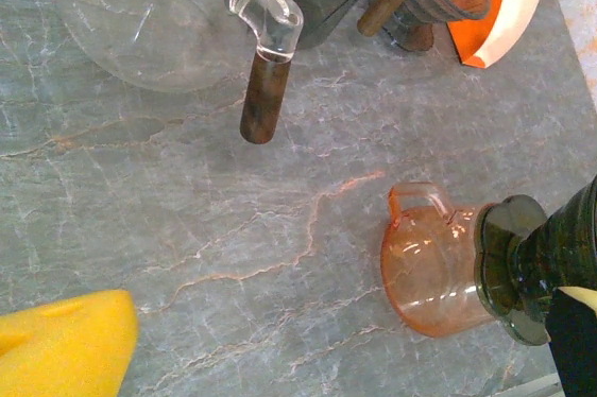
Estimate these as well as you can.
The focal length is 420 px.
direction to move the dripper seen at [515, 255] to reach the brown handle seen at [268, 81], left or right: left
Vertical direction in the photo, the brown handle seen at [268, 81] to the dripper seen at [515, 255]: down.
